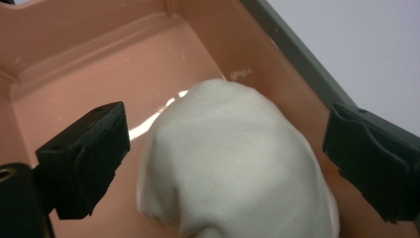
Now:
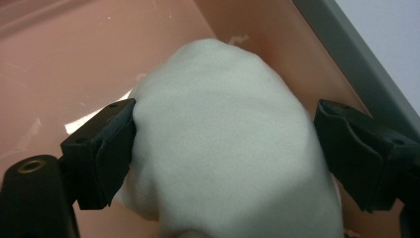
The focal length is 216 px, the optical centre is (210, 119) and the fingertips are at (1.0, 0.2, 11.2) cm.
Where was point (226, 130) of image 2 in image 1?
[232, 148]
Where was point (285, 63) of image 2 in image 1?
[280, 95]
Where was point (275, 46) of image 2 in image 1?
[271, 81]
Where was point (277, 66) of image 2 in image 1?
[274, 97]
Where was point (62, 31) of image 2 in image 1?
[95, 73]
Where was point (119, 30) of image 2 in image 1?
[142, 70]
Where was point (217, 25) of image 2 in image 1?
[222, 62]
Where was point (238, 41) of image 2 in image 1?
[241, 75]
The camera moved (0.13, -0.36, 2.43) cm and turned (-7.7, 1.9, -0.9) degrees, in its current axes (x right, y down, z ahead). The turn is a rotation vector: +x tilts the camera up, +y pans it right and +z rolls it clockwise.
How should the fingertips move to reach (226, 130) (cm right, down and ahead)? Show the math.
Match in image 1: (232, 148)
Lens distortion: small
Corrected for the turn = (232, 148) rotated by (7.7, -1.9, 0.9) degrees = (224, 119)
Parallax in y = 119 - 130 = -11 px
Pixels from centre = 119 - 119 = 0 px
Depth = (focal length * move down - pixels from centre * move ahead) / parallax = (216 * (-0.36) - 0 * 2.43) / (-11) = (-77.76 - 0) / (-11) = -77.76 / (-11) = 7.1 cm
Right of the camera = (x - centre x) * depth / focal length = (226 - 210) * 7.1 / 216 = 0.5 cm
Down from the camera = (y - centre y) * depth / focal length = (130 - 119) * 7.1 / 216 = 0.4 cm
From the fingertips = (right, down, depth) - fingertips = (0.5, 0.4, 7.1) - (1.0, 0.2, 11.2) = (-0.5, 0.2, -4.1) cm
Would closing now pinch that exact spot? maybe
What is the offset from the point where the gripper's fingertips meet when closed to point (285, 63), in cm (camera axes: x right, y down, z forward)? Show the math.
Match in image 1: (280, 95)
Lens distortion: small
Corrected for the turn = (280, 95) rotated by (7.7, -1.9, 0.9) degrees = (274, 66)
Parallax in x = 274 - 285 = -11 px
Pixels from centre = 274 - 210 = 64 px
Depth = (focal length * move right - pixels from centre * move ahead) / parallax = (216 * 0.13 - 64 * 2.43) / (-11) = (28.08 - 155.52) / (-11) = -127.44 / (-11) = 11.6 cm
Right of the camera = (x - centre x) * depth / focal length = (285 - 210) * 11.6 / 216 = 4.0 cm
Down from the camera = (y - centre y) * depth / focal length = (63 - 119) * 11.6 / 216 = -3.0 cm
From the fingertips = (right, down, depth) - fingertips = (4.0, -3.0, 11.6) - (1.0, 0.2, 11.2) = (3.0, -3.2, 0.4) cm
Would closing now pinch that exact spot? no
